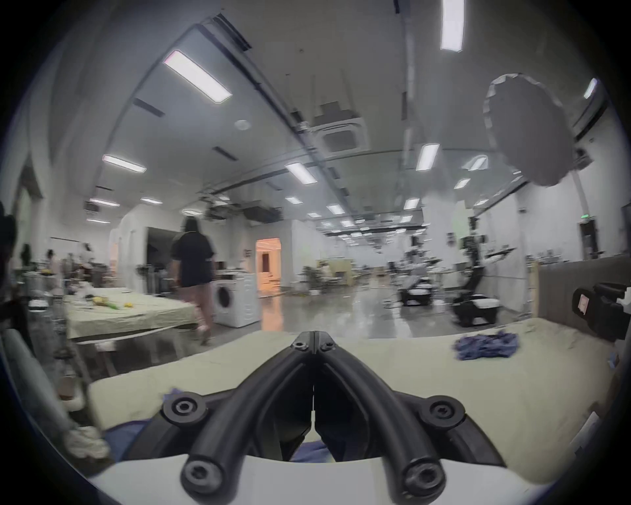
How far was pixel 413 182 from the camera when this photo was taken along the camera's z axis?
6.343 m

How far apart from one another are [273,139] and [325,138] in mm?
3049

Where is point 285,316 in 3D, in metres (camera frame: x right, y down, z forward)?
(-0.600, 1.268, 3.566)

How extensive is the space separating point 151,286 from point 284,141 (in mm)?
6444

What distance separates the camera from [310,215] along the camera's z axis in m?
7.970

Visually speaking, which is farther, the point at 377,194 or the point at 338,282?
the point at 377,194

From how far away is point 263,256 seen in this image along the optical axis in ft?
24.661

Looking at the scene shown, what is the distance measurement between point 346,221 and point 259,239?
377.0 cm

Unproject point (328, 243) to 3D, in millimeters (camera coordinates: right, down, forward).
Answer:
(556, -411, 7913)

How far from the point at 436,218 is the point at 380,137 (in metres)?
3.302

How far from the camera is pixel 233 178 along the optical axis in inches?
284.62

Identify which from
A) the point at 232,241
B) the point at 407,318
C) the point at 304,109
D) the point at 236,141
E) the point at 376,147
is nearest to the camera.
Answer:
the point at 407,318

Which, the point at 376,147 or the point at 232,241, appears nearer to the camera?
the point at 376,147

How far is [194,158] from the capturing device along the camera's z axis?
5367 mm

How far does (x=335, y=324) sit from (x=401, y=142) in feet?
20.406

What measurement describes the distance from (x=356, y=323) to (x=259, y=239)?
5.822 meters

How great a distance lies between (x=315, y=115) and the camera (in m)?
4.399

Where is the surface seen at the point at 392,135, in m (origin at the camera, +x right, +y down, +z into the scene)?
(2.552, -3.917, 5.066)

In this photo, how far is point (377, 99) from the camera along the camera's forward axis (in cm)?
362.3

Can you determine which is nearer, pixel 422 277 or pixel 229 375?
pixel 229 375

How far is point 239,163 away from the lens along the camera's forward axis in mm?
6328

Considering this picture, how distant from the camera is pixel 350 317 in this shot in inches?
129.73

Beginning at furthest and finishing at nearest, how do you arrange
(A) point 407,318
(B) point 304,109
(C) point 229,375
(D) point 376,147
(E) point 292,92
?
(D) point 376,147
(B) point 304,109
(E) point 292,92
(A) point 407,318
(C) point 229,375
